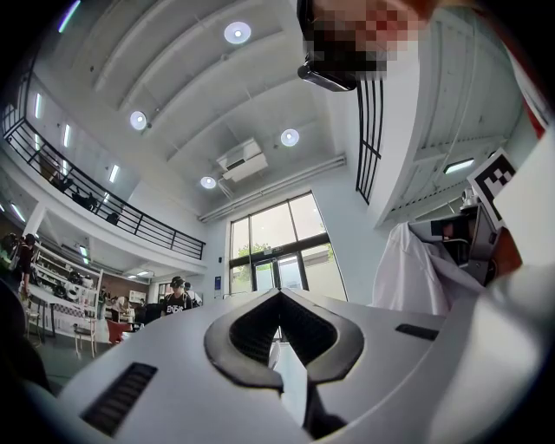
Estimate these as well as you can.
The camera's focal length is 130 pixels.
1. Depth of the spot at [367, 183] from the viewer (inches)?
Maybe 114.5 in.
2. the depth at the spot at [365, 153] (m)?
The depth is 2.384 m.
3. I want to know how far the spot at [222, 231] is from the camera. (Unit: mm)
Around 5179 mm.
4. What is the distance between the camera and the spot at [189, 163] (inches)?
Estimated at 176.1 in.
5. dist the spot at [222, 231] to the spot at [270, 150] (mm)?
That's roughly 3728 mm.
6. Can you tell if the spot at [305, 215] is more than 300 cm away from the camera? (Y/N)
Y
